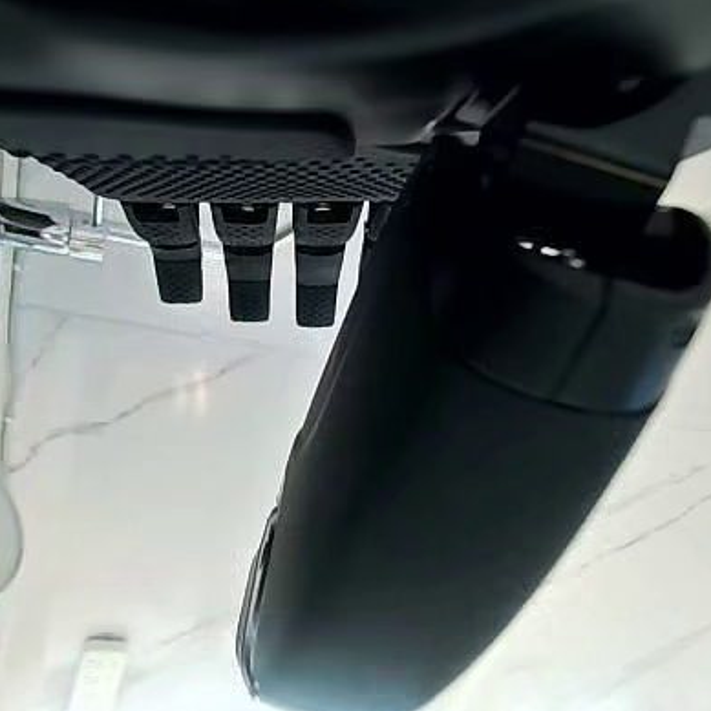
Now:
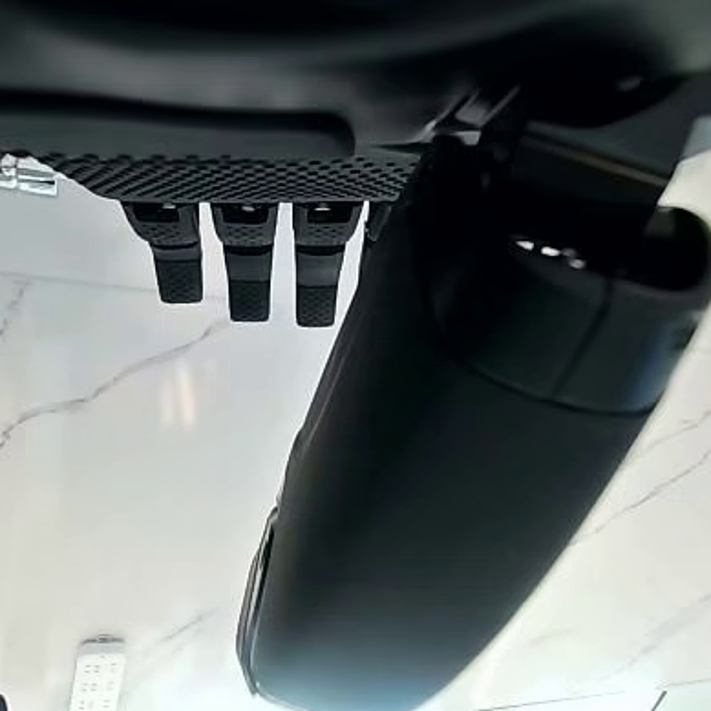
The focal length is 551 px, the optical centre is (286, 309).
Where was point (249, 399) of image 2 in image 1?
[259, 428]
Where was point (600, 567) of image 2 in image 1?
[582, 605]
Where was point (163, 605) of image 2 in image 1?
[167, 609]
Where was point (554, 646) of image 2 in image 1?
[533, 674]
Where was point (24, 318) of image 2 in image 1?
[59, 348]
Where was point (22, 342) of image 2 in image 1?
[56, 369]
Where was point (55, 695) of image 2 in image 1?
[62, 683]
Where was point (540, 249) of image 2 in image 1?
on the gripper
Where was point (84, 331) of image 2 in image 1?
[112, 361]
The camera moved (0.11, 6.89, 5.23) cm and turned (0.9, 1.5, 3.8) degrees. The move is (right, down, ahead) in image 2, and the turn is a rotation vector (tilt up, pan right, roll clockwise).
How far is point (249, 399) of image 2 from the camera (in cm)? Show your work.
Same point in image 1: (259, 428)
Lens distortion: small
Without the rotation = (259, 428) rotated by (-0.9, -1.5, -3.8) degrees = (253, 439)
Parallax in y = 439 - 399 = 40 px
Pixels from centre = 439 - 309 = 130 px
Depth = (focal length * move down - pixels from centre * move ahead) / parallax = (551 * 6.89 - 130 * 5.23) / 40 = (3796.39 - 679.9) / 40 = 3116.49 / 40 = 77.9 cm
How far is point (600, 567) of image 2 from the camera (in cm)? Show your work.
Same point in image 1: (582, 605)
Lens distortion: small
Without the rotation = (582, 605) rotated by (-0.9, -1.5, -3.8) degrees = (585, 592)
Parallax in y = 592 - 567 = 25 px
Pixels from centre = 592 - 309 = 283 px
Depth = (focal length * move down - pixels from centre * move ahead) / parallax = (551 * 6.89 - 283 * 5.23) / 25 = (3796.39 - 1480.09) / 25 = 2316.3 / 25 = 92.7 cm
